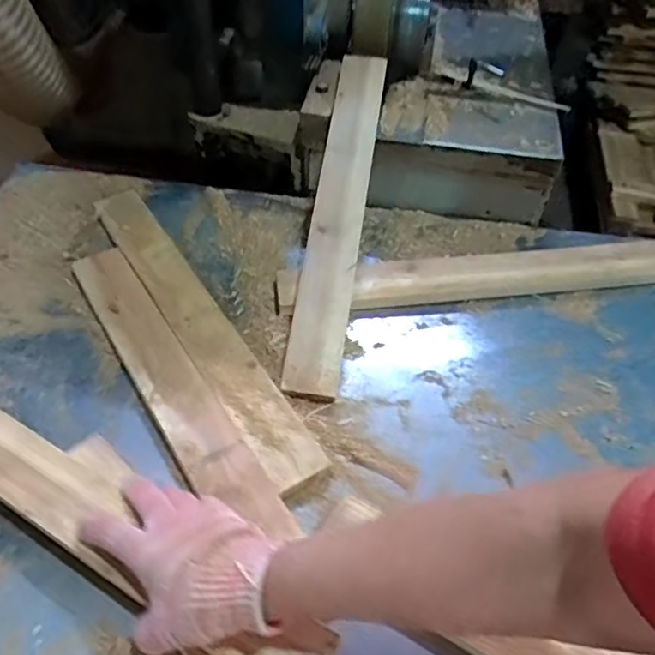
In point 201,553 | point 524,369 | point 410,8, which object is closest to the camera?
point 201,553

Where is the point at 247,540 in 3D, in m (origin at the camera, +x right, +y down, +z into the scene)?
(-0.061, 0.161, 0.462)

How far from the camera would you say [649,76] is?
6.558ft

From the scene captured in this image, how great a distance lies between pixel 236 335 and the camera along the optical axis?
68.2 cm

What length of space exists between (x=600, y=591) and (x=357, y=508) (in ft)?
0.86

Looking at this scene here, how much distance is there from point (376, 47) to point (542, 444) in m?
0.64

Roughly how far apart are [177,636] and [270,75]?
960 millimetres

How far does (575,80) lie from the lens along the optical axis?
1.38 metres

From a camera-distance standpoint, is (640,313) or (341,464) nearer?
(341,464)

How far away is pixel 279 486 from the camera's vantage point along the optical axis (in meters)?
0.56

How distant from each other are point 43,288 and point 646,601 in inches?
27.61

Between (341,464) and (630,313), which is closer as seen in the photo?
(341,464)

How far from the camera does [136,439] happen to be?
0.60m

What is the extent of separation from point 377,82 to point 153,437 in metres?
0.58

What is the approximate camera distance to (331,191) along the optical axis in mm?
753

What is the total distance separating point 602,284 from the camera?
0.80 m

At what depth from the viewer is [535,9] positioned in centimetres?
116.6

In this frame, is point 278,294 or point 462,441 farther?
point 278,294

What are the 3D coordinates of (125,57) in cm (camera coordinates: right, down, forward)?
(-40.0, -53.4, 120.8)

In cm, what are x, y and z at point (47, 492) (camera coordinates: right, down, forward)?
(-23.9, 14.1, 52.1)

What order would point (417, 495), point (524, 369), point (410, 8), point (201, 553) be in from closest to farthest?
1. point (201, 553)
2. point (417, 495)
3. point (524, 369)
4. point (410, 8)

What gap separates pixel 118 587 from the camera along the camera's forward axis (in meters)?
0.49

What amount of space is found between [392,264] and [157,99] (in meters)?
0.76
